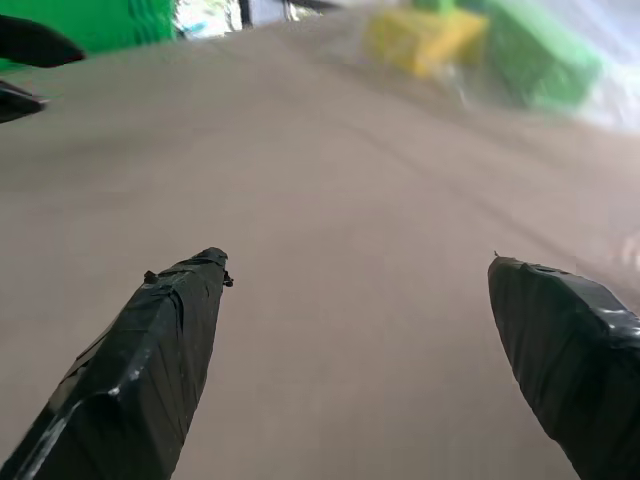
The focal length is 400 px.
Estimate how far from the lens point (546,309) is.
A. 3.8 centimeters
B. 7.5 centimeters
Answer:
B. 7.5 centimeters
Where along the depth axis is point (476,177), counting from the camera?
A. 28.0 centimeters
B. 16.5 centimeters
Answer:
A. 28.0 centimeters
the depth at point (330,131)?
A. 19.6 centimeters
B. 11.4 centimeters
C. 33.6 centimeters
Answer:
C. 33.6 centimeters
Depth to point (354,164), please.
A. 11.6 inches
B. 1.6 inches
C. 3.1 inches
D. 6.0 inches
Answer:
A. 11.6 inches
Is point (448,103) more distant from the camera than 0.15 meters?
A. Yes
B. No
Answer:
A. Yes
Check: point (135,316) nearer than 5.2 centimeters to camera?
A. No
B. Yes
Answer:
A. No
